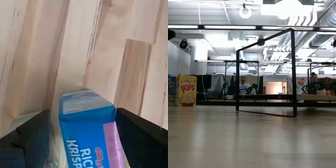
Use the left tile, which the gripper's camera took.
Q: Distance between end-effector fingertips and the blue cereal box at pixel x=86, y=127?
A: around 0.9cm
